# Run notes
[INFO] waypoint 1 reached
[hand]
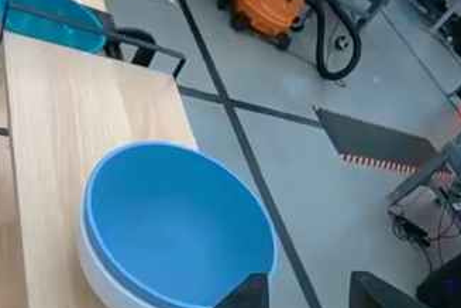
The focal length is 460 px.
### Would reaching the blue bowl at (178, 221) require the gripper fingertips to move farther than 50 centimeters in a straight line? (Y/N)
N

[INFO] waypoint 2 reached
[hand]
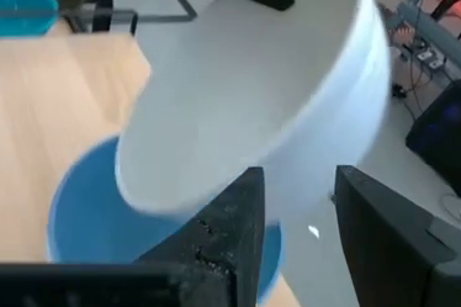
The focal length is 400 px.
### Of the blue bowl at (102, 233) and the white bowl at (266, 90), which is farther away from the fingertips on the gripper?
the blue bowl

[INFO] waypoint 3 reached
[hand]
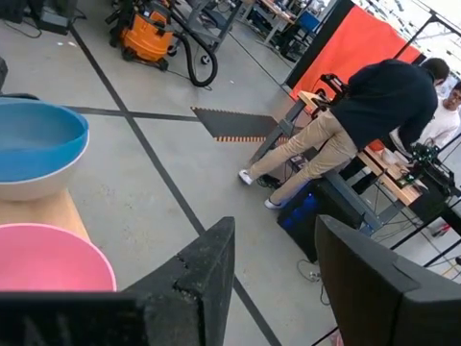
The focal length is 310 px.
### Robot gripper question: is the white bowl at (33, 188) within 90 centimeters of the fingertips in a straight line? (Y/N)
Y

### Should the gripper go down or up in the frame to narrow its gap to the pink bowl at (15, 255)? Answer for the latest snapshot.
down

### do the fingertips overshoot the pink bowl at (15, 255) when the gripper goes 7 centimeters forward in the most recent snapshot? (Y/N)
N

